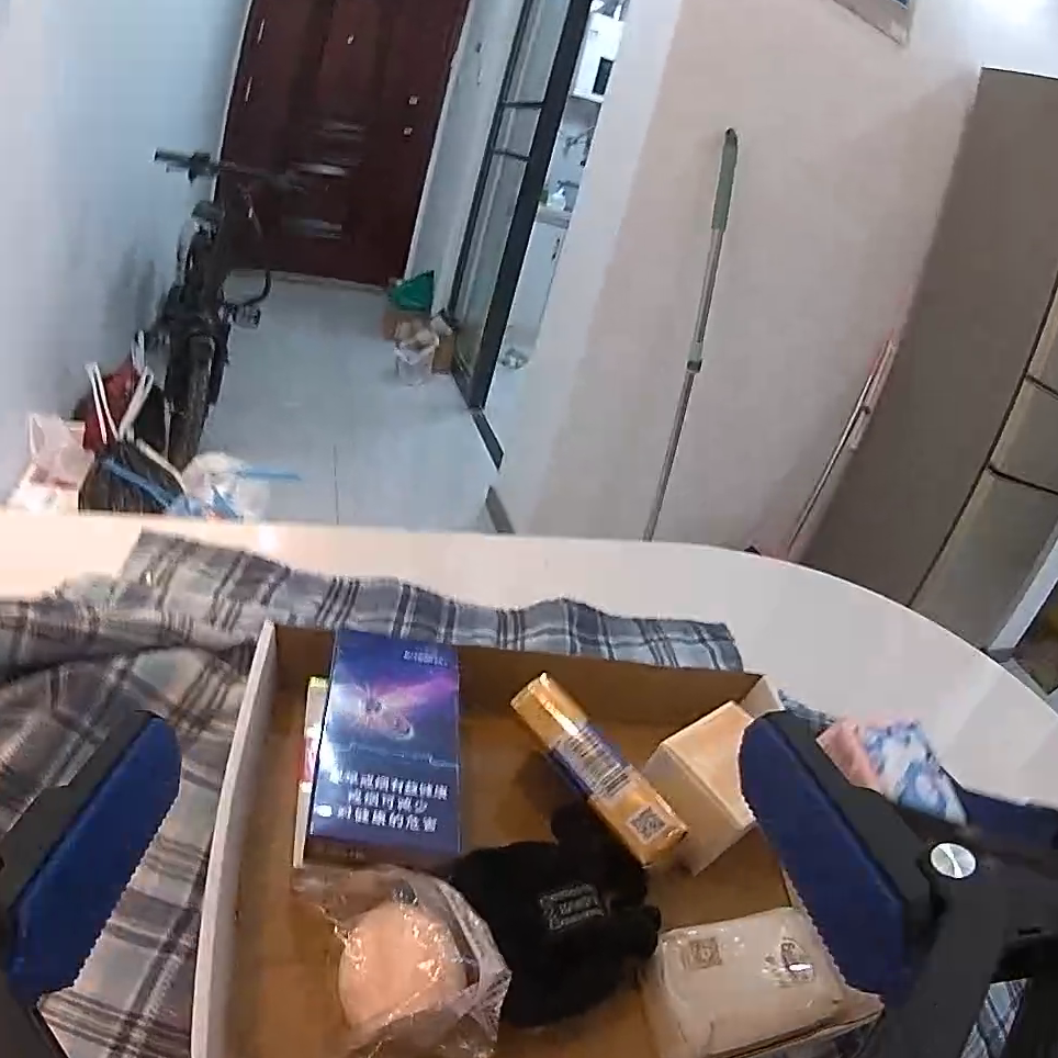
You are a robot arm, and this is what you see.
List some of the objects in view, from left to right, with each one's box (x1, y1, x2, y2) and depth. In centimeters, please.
- black bicycle: [146, 150, 299, 469]; 165.2 cm
- blue cigarette box: [306, 631, 461, 868]; 21.3 cm

